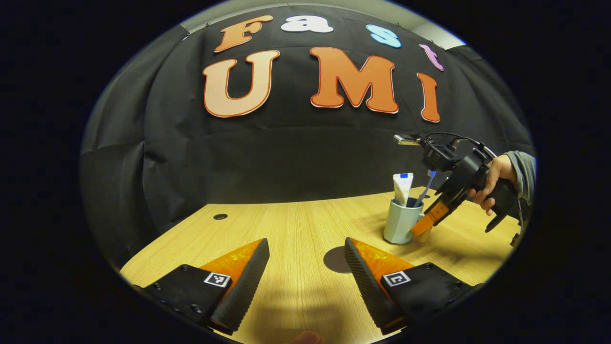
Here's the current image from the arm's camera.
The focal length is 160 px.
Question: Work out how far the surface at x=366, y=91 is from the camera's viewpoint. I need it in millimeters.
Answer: 454 millimeters

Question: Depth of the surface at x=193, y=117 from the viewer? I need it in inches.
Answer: 16.8 inches

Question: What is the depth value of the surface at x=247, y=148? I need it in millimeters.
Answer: 493 millimeters

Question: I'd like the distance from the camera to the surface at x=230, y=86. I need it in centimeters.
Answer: 40.7 centimeters

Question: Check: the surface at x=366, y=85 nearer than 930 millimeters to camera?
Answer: Yes

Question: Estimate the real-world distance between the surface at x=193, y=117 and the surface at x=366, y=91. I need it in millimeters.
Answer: 661 millimeters

